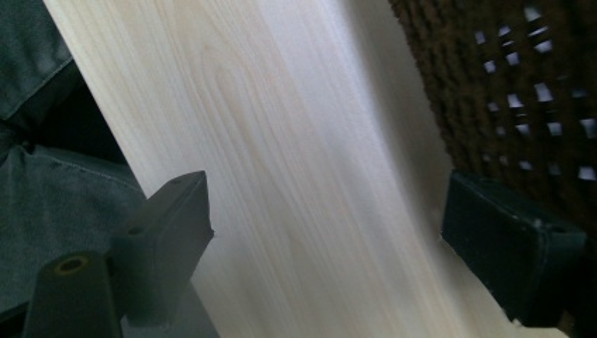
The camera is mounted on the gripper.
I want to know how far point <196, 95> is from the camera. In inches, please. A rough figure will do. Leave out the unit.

7

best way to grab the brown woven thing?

Pinch its edge gently

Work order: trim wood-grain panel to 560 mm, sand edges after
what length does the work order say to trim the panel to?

560 mm

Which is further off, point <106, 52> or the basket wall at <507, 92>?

point <106, 52>

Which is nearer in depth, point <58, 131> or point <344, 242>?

point <344, 242>

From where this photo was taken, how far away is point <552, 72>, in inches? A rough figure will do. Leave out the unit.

3

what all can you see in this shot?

A pale wood-grain surface, a brown woven item with holes, dark denim-like fabric and two dark gripper fingers.

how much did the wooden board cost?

Can't tell its price from a photo.

